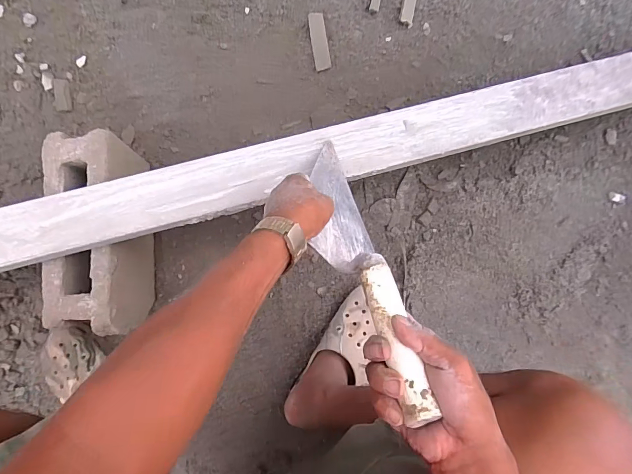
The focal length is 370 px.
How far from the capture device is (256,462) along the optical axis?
2.216 ft

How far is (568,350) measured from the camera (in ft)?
2.333

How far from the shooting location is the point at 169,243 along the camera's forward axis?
705 mm

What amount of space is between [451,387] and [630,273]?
2.207 ft

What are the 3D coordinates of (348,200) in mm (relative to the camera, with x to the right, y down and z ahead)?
(44, -50, 508)

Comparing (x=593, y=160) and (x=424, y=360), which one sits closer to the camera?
(x=424, y=360)

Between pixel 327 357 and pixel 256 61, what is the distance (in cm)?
58.4

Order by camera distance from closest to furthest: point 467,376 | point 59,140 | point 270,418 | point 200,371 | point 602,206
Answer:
point 200,371 < point 467,376 < point 59,140 < point 270,418 < point 602,206

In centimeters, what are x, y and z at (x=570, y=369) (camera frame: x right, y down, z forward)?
(47.1, 24.6, 70.0)

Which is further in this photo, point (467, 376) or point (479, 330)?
point (479, 330)

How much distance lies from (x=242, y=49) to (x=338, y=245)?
0.525 metres

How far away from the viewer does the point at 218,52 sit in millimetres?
750

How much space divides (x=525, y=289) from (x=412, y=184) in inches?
11.70

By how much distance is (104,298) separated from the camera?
52.4 cm

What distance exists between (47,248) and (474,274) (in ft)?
2.345

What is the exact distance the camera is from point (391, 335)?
0.332m

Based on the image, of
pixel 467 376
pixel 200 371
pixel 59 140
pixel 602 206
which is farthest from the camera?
pixel 602 206

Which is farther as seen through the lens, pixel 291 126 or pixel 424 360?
pixel 291 126

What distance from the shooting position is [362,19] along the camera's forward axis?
76.1 centimetres

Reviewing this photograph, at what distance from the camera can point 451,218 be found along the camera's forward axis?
0.749m

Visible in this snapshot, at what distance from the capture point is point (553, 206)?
76.3 centimetres

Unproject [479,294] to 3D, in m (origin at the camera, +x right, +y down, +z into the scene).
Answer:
(0.317, 0.113, 0.731)

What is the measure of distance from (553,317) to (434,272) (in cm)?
23.6
